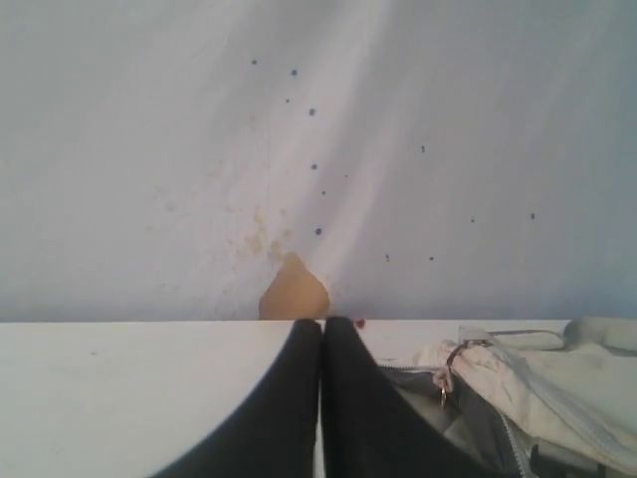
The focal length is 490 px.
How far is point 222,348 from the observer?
69.3 centimetres

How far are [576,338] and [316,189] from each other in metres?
0.415

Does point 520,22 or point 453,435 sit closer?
point 453,435

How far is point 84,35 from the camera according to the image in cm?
67.8

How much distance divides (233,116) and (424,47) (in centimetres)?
29.3

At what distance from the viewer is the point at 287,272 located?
2.596ft

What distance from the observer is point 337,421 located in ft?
0.272

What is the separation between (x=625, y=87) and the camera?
2.405ft

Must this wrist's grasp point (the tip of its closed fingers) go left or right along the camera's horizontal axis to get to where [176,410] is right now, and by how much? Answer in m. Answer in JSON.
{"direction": "left", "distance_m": 0.158}

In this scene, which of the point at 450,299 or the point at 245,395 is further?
the point at 450,299

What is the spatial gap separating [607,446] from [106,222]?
684 millimetres

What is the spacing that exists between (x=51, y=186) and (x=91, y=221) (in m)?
0.074

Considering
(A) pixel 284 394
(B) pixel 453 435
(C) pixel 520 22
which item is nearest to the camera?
(A) pixel 284 394

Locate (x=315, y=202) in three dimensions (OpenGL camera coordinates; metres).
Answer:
(-0.004, 0.022, -0.763)

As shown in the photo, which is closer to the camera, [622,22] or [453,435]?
[453,435]

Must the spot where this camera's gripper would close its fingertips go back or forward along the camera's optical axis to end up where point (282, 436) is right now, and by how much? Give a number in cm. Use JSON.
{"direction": "back", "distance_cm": 5.1}

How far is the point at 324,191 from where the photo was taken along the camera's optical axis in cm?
75.8

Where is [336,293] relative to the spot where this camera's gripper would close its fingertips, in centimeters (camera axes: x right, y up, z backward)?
(3.0, -9.4, -68.7)

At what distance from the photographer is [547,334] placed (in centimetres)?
64.9

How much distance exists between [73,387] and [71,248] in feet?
0.816

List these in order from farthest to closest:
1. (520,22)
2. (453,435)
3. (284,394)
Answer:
(520,22)
(453,435)
(284,394)

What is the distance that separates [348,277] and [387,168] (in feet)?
0.617

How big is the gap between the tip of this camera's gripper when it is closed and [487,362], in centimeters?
35.4

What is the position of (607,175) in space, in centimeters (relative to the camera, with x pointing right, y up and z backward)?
(45.2, 6.4, -77.2)

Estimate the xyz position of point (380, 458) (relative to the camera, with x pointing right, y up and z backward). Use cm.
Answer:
(0.8, -3.1, -6.4)

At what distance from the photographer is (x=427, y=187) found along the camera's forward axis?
76.4cm

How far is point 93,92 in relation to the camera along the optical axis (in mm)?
700
